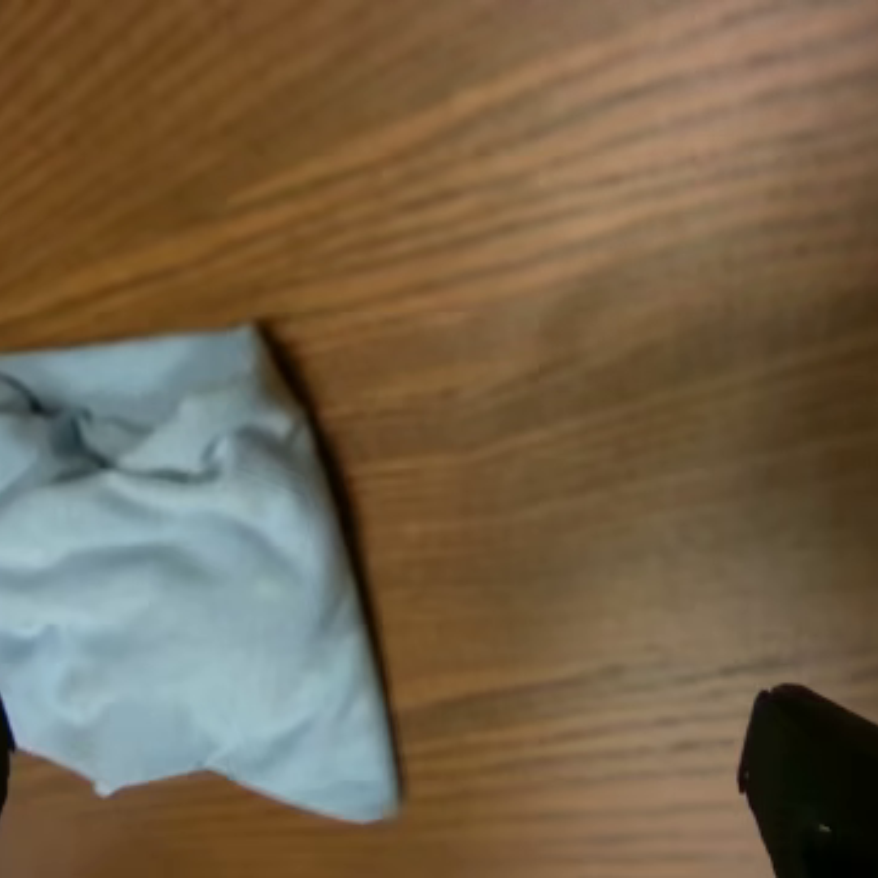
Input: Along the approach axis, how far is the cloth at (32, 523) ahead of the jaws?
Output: around 6.3 in
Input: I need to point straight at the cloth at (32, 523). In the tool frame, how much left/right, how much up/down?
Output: 4.6 in left; 2.7 in down
